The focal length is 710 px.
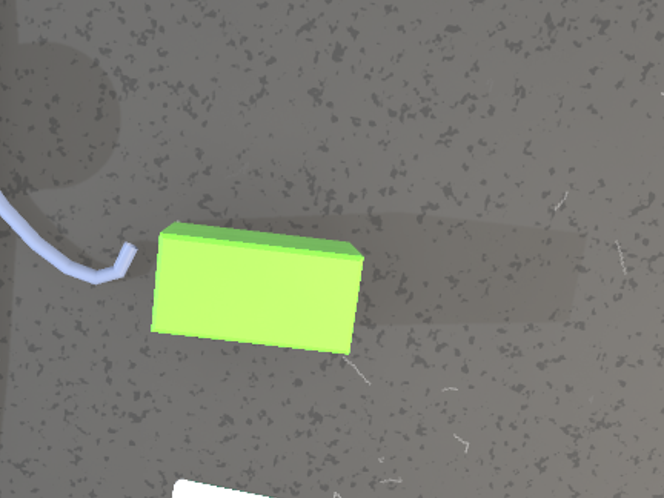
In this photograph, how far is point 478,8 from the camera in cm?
25.6

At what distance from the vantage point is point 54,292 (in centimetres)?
25.4

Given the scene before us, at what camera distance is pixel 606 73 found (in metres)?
0.263

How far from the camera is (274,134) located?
0.836 ft

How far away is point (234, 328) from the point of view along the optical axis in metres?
0.221

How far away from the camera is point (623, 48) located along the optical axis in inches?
10.35

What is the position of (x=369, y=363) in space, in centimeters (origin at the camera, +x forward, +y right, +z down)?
(26.9, 1.4, 4.3)

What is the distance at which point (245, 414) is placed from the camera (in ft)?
0.876

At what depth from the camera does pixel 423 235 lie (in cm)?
26.5
